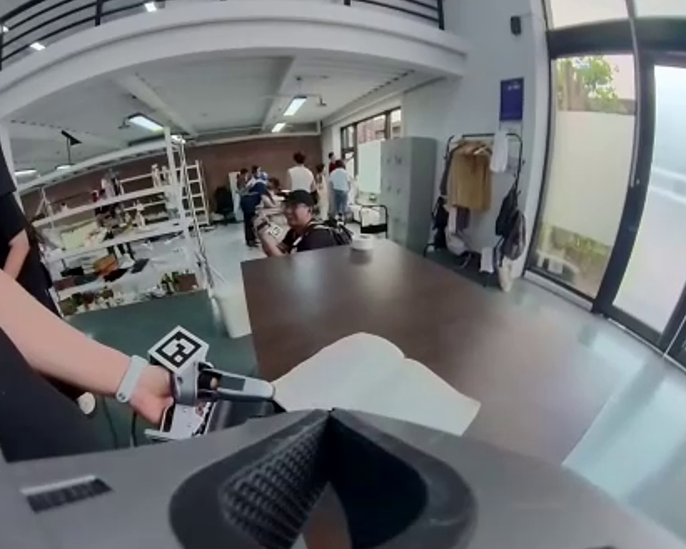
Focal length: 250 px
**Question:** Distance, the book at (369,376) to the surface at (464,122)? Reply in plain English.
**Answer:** Going straight from the book at (369,376) to the surface at (464,122) covers 3.53 m.

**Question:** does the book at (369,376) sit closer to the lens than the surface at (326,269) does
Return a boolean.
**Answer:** true

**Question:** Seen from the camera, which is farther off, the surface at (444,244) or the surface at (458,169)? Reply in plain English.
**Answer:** Between the surface at (444,244) and the surface at (458,169), the object deeper in the scene is the surface at (444,244).

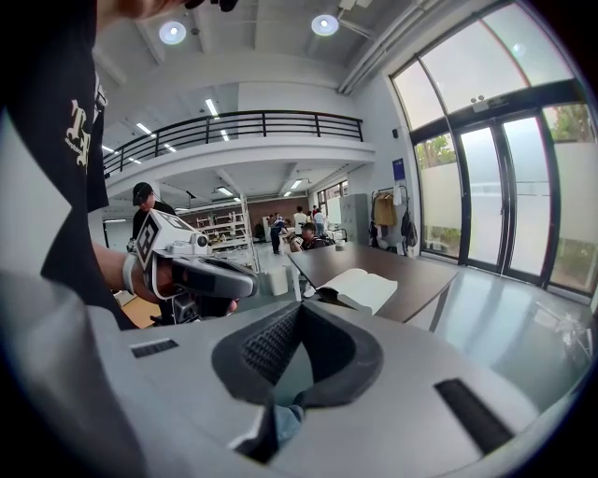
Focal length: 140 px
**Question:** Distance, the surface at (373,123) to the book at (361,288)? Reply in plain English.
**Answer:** Going straight from the surface at (373,123) to the book at (361,288) covers 4.28 m.

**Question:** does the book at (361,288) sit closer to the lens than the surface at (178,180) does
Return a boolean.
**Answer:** true

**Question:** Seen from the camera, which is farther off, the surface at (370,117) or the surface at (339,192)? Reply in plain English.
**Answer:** Between the surface at (370,117) and the surface at (339,192), the object deeper in the scene is the surface at (339,192).

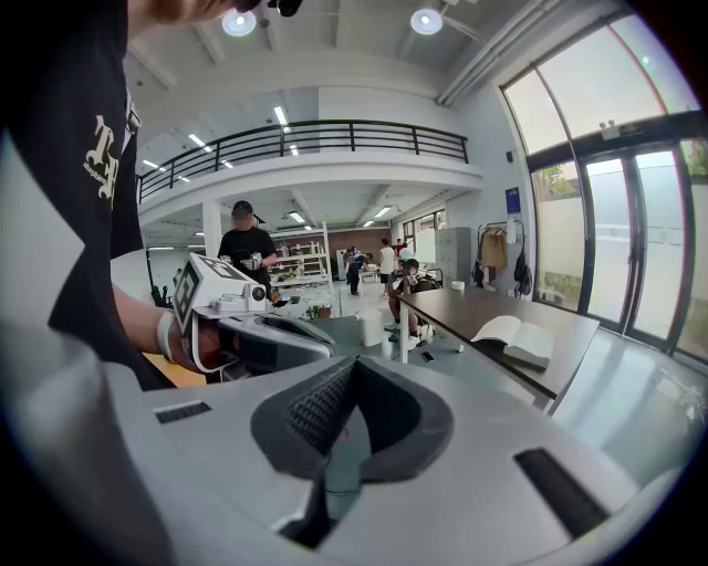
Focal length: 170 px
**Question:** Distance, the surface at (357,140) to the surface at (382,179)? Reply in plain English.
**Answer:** Going straight from the surface at (357,140) to the surface at (382,179) covers 0.98 m.

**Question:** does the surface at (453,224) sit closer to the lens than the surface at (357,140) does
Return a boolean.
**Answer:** false

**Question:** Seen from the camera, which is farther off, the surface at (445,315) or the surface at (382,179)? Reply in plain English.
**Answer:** Between the surface at (445,315) and the surface at (382,179), the object deeper in the scene is the surface at (382,179).

